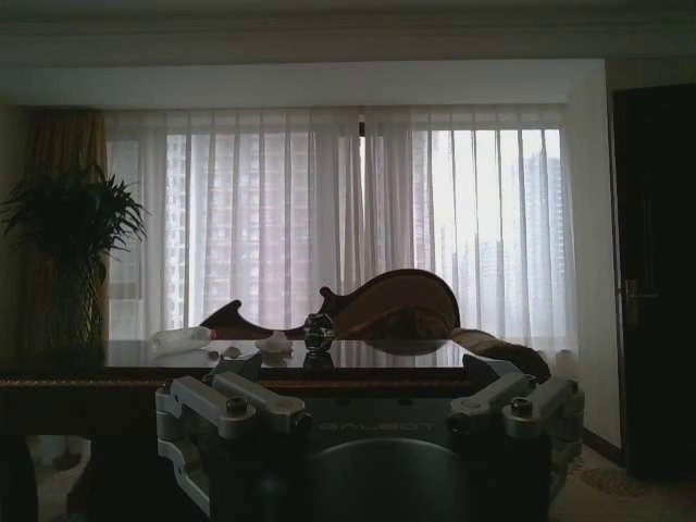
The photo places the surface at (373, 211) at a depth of 3.18 m.
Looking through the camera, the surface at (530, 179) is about 3.16 m away.
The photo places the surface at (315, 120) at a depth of 3.21 m.
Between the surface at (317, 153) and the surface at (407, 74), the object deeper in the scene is the surface at (317, 153).
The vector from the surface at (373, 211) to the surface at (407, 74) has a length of 1.01 m.
